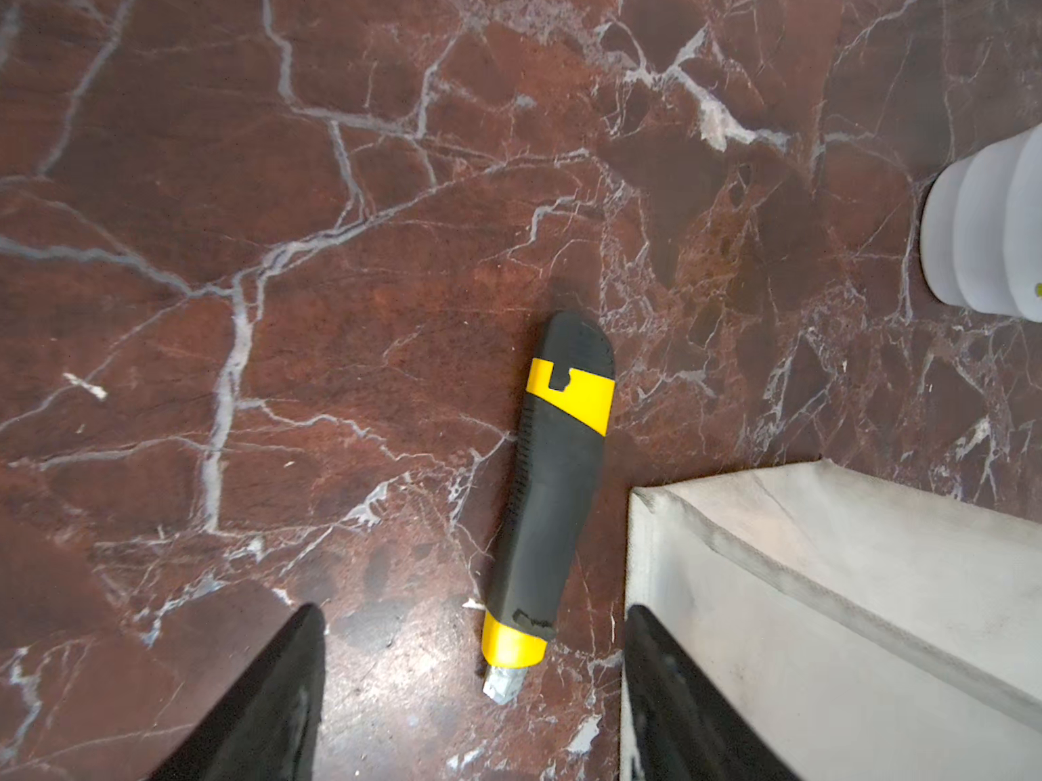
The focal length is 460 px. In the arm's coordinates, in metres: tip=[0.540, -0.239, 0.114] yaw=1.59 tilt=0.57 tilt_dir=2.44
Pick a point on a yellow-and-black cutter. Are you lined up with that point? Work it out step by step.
Yellow-and-black cutter: pixel (571, 376)
Where the gripper would land: (390, 499)
Error right in the picture ≈ 0.070 m
Error up in the picture ≈ 0.045 m
Picture right, in the arm's axes = (cos(yaw), sin(yaw)) = (cos(1.59), sin(1.59)) = (-0.019, 1.000)
Picture up, in the arm's axes = (-sin(yaw), cos(yaw)) = (-1.000, -0.019)
Move = error right × picture right + error up × picture up = 0.070 × (-0.019, 1.000) + 0.045 × (-1.000, -0.019) = (-0.046, 0.069) m
Target = tip + move = (0.540, -0.239) + (-0.046, 0.069) = (0.494, -0.170) m
Length of the move = √((-0.046)² + 0.069²) = 0.083 m
Lined up (within 0.02 m)? 0.083 ≥ 0.02, so no
